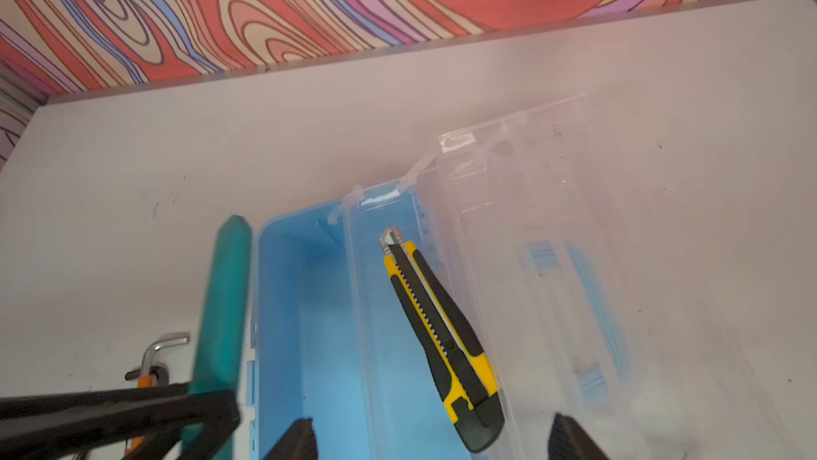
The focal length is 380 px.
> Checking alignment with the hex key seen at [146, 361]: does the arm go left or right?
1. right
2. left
2.
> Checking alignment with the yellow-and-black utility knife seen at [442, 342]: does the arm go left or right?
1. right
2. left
1.
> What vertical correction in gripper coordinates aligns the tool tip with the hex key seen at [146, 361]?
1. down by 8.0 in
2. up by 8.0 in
1.
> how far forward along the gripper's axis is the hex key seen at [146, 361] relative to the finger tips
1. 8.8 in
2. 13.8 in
1.
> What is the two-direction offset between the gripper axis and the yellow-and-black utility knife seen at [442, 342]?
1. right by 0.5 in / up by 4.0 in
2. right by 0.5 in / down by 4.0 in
2.
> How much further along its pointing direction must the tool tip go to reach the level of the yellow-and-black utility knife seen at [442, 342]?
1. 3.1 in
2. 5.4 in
2.
